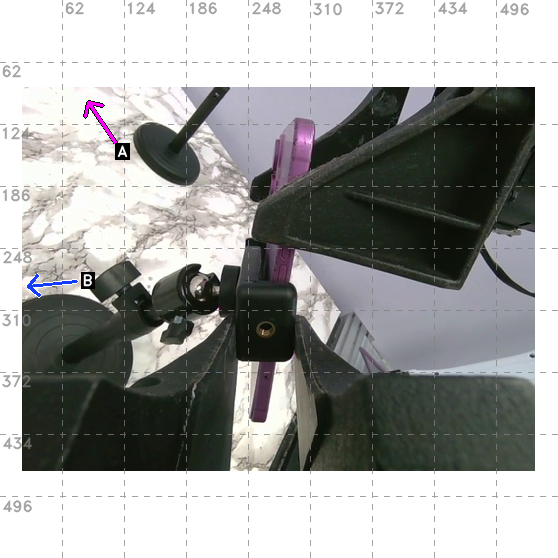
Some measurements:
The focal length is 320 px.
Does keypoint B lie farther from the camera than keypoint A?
no
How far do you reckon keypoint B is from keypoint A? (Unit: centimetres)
30.8
